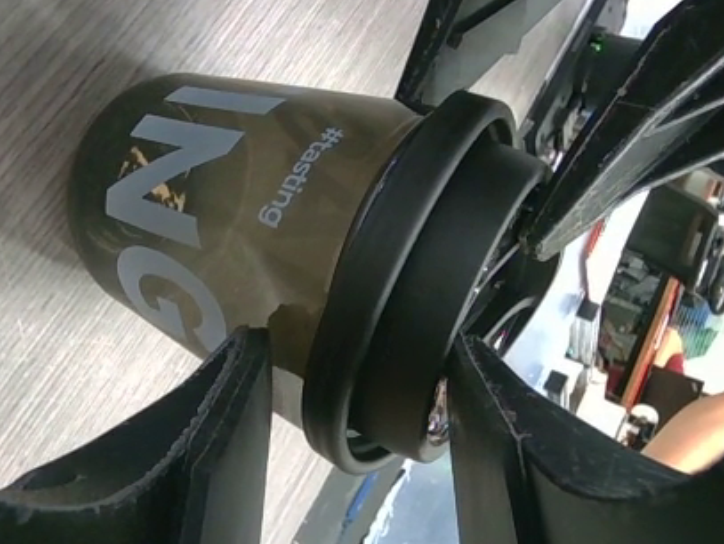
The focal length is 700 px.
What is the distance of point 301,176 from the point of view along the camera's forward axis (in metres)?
0.133

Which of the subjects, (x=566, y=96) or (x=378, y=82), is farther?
(x=566, y=96)

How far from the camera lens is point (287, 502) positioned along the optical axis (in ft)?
1.168

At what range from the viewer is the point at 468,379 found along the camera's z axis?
113mm

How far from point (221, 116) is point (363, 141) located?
38 millimetres

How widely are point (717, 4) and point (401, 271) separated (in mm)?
71

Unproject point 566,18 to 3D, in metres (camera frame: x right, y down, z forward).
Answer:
(0.146, -0.181, 0.490)

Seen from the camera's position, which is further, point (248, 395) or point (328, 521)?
point (328, 521)

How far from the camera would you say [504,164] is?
0.136 m

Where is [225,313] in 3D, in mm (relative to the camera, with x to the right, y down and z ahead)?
(-28, 8, 142)

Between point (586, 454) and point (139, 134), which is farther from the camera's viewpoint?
point (139, 134)

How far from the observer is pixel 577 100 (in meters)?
0.529

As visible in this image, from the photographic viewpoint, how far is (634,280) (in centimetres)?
336.8

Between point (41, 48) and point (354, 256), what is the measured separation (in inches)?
3.72

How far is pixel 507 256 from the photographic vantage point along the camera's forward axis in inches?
6.43

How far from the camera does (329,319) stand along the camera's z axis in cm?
12.4

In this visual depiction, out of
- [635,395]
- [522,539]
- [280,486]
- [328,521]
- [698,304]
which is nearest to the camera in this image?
[522,539]

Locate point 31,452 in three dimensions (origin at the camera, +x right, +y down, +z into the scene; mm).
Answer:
(-93, 51, 198)

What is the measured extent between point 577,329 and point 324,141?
0.880m

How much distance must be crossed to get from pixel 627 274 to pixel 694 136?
345.3 centimetres

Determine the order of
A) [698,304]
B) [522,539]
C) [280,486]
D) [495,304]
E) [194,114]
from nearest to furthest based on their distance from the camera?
[522,539], [194,114], [495,304], [280,486], [698,304]

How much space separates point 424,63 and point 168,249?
2.87 inches

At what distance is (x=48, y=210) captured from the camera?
176 millimetres
